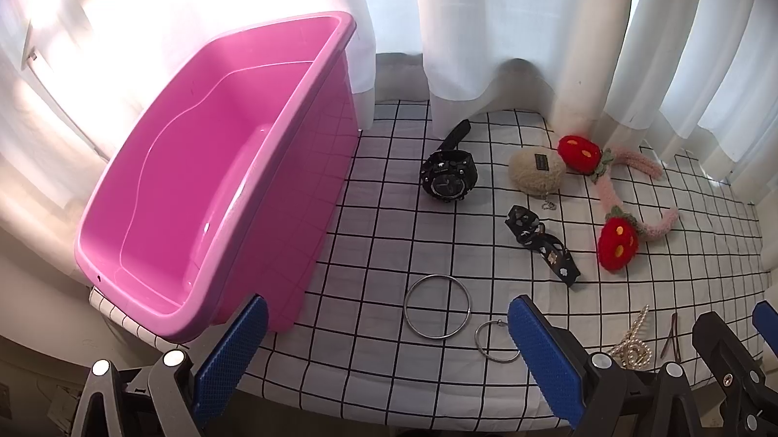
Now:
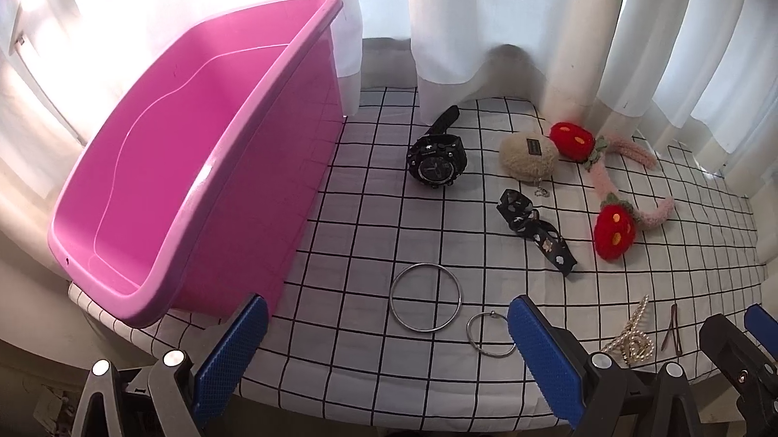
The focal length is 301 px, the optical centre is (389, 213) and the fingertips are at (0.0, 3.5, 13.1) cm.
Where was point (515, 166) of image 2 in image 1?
[523, 181]
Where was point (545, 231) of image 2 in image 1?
[551, 244]
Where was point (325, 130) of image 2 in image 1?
[341, 145]
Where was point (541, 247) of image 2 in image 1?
[546, 259]
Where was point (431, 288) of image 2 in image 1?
[442, 298]
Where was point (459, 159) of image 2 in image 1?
[470, 176]
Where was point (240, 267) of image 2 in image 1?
[266, 282]
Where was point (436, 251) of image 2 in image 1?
[448, 263]
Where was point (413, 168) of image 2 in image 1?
[426, 184]
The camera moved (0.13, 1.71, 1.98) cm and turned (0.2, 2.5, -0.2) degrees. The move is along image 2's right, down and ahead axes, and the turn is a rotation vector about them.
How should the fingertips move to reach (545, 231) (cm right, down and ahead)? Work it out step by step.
In image 1: (551, 244)
Lens distortion: too large to triangulate
Depth by eye: about 29.0 cm
Right of the camera: about 16.7 cm
Down from the camera: about 2.0 cm
Offset = (right, down, depth) - fingertips = (16.7, 2.0, 29.0) - (0.0, 3.5, 13.1) = (16.7, -1.5, 15.9) cm
If I closed now, would that point be between the fingertips? no
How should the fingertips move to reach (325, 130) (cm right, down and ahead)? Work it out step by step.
In image 1: (341, 145)
Lens distortion: too large to triangulate
Depth by eye: about 33.9 cm
Right of the camera: about -7.6 cm
Down from the camera: about -9.7 cm
Offset = (right, down, depth) - fingertips = (-7.6, -9.7, 33.9) - (0.0, 3.5, 13.1) = (-7.6, -13.2, 20.8) cm
If I closed now, would that point be between the fingertips? no
